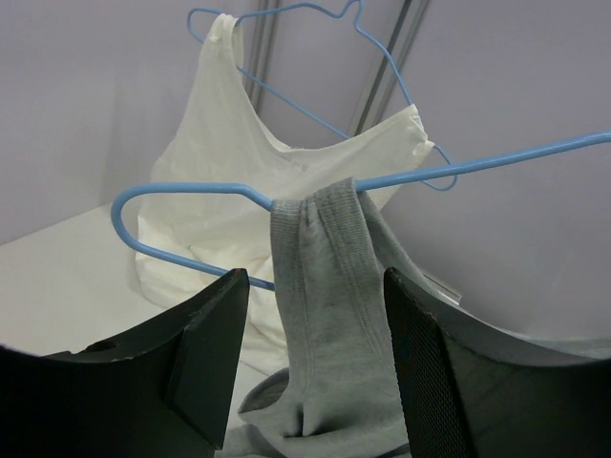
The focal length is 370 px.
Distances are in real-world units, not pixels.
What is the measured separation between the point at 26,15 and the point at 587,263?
0.82 metres

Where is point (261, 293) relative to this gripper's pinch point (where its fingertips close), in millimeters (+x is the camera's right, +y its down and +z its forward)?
(-72, 73, 391)

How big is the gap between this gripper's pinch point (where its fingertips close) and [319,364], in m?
0.05

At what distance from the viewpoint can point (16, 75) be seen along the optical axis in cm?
45.3

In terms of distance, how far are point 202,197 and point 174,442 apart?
20.95 inches

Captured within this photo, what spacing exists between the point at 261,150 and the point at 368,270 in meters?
0.40

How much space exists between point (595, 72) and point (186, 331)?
0.56m

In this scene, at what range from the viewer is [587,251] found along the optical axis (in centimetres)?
55.9

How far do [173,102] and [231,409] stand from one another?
0.52m

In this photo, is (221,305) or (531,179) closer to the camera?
(221,305)

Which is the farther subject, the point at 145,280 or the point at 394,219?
the point at 394,219

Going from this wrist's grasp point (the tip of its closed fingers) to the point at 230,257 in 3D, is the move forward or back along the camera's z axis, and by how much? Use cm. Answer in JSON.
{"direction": "forward", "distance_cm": 44.7}

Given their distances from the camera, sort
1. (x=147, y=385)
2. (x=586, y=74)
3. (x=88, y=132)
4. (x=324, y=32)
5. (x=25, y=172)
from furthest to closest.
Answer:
(x=324, y=32), (x=88, y=132), (x=25, y=172), (x=586, y=74), (x=147, y=385)

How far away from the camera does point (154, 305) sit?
556mm

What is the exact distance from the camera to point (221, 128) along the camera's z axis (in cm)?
52.0

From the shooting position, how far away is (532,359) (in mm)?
61

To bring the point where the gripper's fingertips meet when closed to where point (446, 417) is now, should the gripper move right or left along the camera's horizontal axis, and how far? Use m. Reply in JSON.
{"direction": "right", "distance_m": 0.028}

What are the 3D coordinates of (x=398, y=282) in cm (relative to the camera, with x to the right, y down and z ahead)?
(3.0, 1.8, 12.6)

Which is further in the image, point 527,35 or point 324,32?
point 324,32

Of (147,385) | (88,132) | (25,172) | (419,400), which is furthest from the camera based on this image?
(88,132)

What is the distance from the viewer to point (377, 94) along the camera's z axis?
57.7cm

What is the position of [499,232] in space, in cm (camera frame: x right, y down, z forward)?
(32.0, 0.5, 62.6)

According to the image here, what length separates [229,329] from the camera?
4.72 inches

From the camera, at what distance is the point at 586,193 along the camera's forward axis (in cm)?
51.9

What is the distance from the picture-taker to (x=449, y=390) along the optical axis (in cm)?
7.6

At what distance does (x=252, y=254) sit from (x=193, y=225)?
0.352 ft

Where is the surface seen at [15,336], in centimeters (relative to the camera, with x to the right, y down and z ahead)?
(-37.9, 13.7, 47.4)
